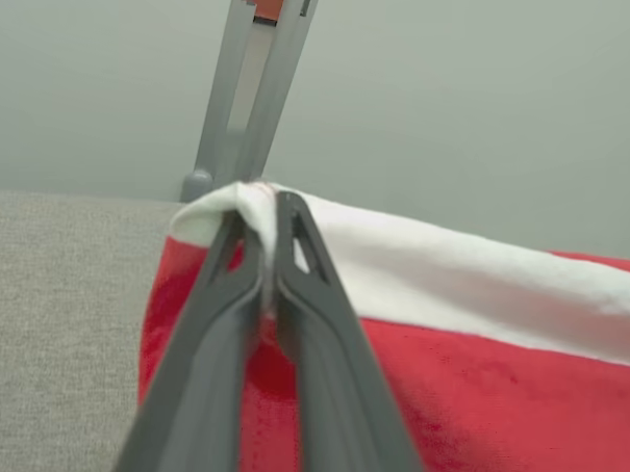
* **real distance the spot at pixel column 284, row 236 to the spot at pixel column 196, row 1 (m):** 0.517
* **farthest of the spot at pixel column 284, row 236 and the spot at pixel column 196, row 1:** spot at pixel column 196, row 1
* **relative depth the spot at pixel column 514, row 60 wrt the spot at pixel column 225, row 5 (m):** 0.193
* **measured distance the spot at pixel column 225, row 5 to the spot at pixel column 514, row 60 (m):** 0.426
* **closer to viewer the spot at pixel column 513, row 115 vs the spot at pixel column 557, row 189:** spot at pixel column 513, row 115
